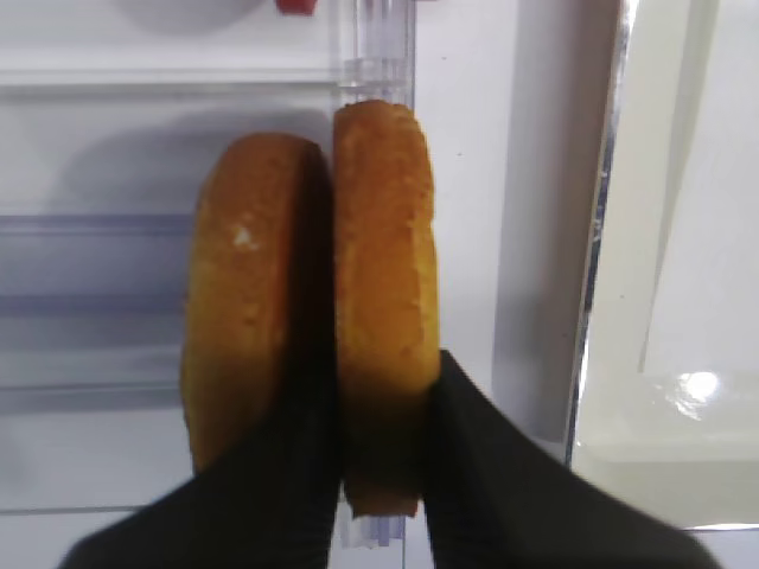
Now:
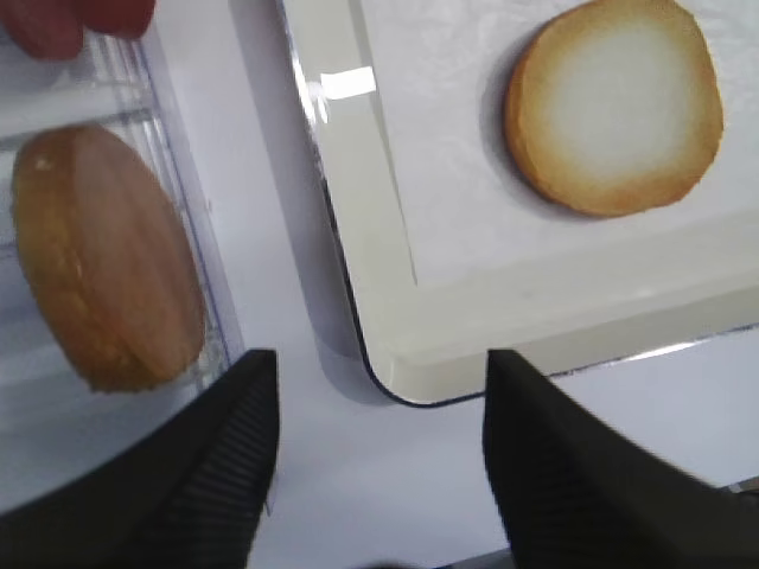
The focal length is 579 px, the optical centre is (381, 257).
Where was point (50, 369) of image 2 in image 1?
[172, 367]
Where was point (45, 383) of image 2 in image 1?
[163, 380]
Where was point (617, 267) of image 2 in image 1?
out of view
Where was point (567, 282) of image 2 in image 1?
out of view
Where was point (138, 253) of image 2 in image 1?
hidden
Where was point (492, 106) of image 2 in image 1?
out of view
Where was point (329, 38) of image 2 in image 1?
[648, 28]
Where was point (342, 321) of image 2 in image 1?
[529, 389]
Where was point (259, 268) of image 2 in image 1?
[448, 307]
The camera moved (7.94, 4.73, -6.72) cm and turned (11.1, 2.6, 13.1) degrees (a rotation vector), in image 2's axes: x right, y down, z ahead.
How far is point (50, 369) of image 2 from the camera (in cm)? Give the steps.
Same point in image 1: (172, 367)
Lens distortion: small
Without the rotation = (172, 367) rotated by (-11.1, -2.6, -13.1) degrees = (173, 544)
Parallax in y = 544 - 369 = 175 px
Pixels from centre = 544 - 257 = 287 px
Depth = (focal length × move down - pixels from centre × move ahead) / parallax = (579 × 4.73 - 287 × (-6.72)) / 175 = (2738.67 - (-1928.64)) / 175 = 4667.31 / 175 = 26.7 cm
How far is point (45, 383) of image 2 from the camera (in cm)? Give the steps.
Same point in image 1: (163, 380)
Lens distortion: small
Without the rotation = (163, 380) rotated by (-11.1, -2.6, -13.1) degrees = (166, 562)
Parallax in y = 562 - 383 = 179 px
Pixels from centre = 562 - 257 = 305 px
Depth = (focal length × move down - pixels from centre × move ahead) / parallax = (579 × 4.73 - 305 × (-6.72)) / 179 = (2738.67 - (-2049.6)) / 179 = 4788.27 / 179 = 26.8 cm
